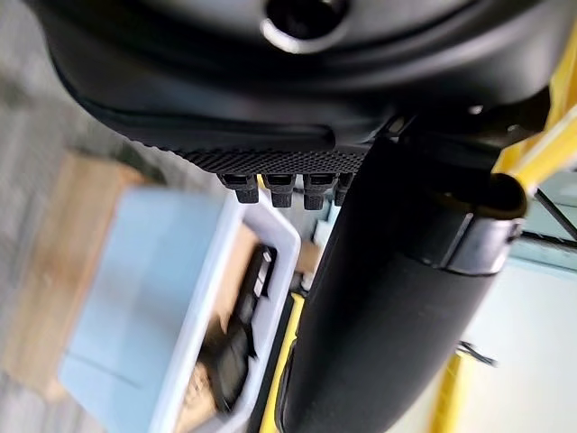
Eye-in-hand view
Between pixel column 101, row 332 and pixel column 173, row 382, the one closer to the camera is pixel column 173, row 382.
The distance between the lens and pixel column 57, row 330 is 21.5 inches.
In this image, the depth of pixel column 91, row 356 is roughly 19.9 inches.
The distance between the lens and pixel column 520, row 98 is 1.9 inches.
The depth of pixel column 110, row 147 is 29.1 inches.
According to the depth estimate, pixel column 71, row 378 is 20.2 inches from the camera.
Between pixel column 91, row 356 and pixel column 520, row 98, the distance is 26.7 inches.
